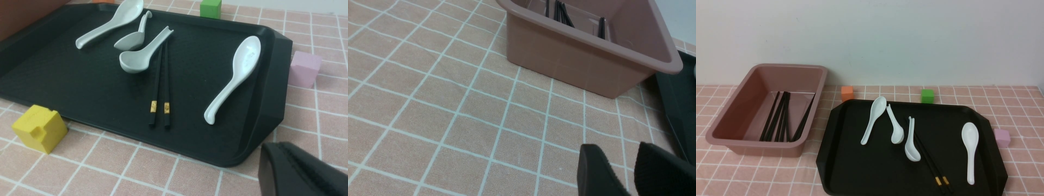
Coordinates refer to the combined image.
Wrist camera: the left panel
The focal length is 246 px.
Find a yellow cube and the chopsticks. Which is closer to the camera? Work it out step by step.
Yellow cube: pixel (39, 128), depth: about 26.9 cm
Chopsticks: pixel (166, 82), depth: about 36.1 cm
Compare the depths: 26.9 < 36.1
Answer: yellow cube
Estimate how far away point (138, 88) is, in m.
0.355
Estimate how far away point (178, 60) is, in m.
0.402
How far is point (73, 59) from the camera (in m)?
0.410
